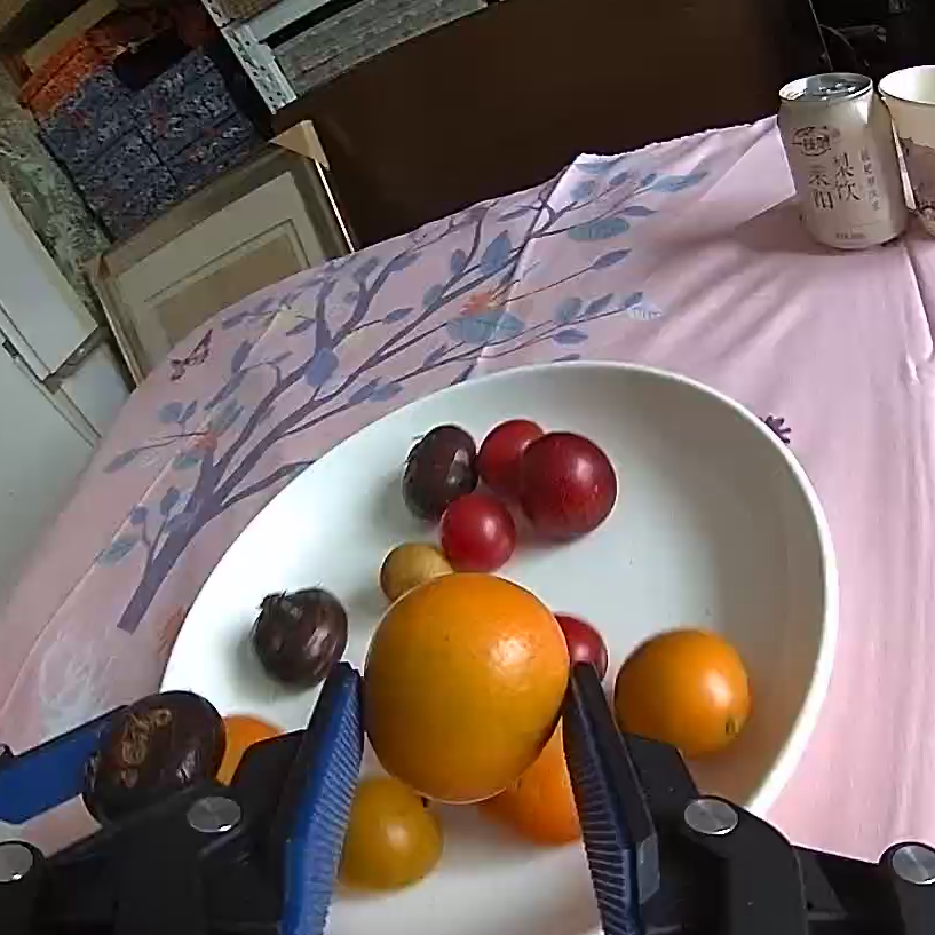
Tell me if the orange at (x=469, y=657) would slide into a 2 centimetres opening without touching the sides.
no
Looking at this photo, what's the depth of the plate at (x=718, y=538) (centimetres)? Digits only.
23.7
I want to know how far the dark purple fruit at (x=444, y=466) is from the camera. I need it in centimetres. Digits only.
29.5
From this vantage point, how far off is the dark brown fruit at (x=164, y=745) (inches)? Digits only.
6.0
